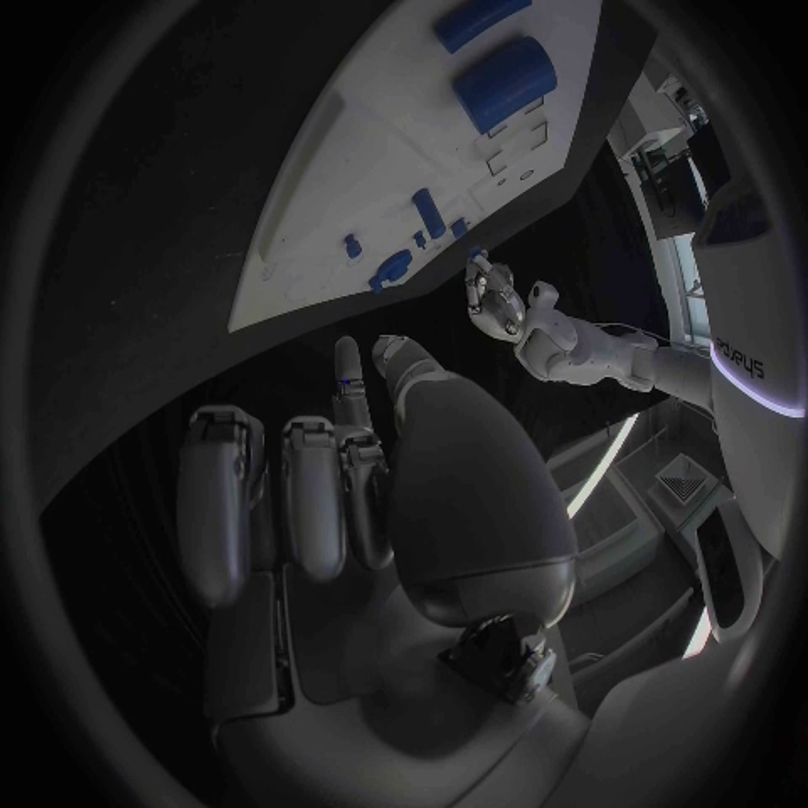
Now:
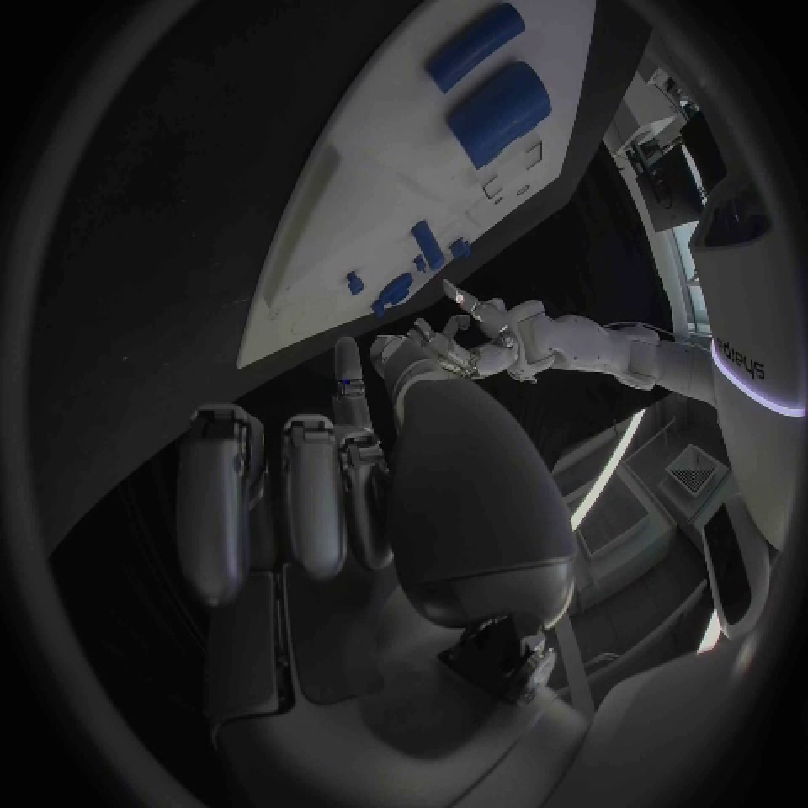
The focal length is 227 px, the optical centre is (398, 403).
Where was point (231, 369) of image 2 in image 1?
[223, 334]
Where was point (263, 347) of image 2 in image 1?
[256, 311]
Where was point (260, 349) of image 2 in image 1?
[253, 313]
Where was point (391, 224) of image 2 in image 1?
[392, 187]
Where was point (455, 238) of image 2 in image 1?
[457, 217]
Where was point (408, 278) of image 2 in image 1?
[407, 255]
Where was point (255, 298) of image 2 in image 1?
[249, 253]
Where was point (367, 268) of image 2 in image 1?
[366, 233]
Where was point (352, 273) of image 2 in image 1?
[350, 236]
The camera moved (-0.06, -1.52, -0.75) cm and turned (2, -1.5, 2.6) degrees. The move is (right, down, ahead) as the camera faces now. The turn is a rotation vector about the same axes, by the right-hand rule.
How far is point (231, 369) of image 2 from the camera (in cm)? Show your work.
Match in image 1: (223, 334)
Lens distortion: too large to triangulate
Depth: about 21.1 cm
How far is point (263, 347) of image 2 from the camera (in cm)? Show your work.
Match in image 1: (256, 311)
Lens distortion: too large to triangulate
Depth: about 21.6 cm
